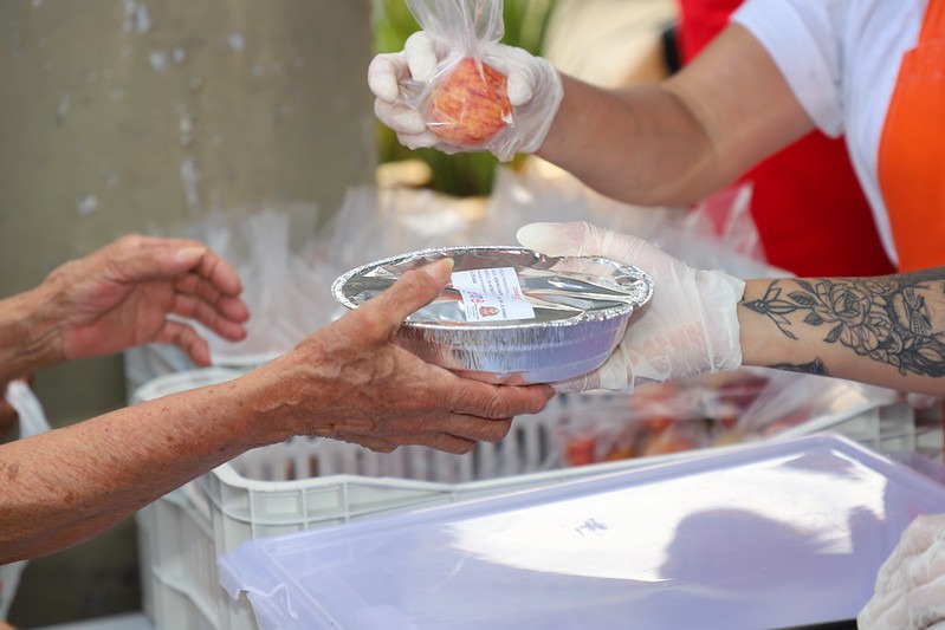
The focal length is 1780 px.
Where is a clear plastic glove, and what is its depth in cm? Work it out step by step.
Pixel: (665, 319)
Opposite edges: (528, 225), (733, 369)
Apparent size = √((733 − 528)² + (369 − 225)²) = 251 px
Real size ≈ 16.4 cm
Depth = focal length × real size / apparent size = 1780 × 16.4 / 251 = 116.3 cm
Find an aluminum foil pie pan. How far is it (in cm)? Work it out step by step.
Pixel: (511, 310)
Opposite edges: (336, 298), (629, 317)
Apparent size = √((629 − 336)² + (317 − 298)²) = 294 px
Real size ≈ 17.7 cm
Depth = focal length × real size / apparent size = 1780 × 17.7 / 294 = 107.2 cm
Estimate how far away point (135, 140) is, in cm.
162.5
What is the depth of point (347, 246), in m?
1.65
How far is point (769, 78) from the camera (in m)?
1.45
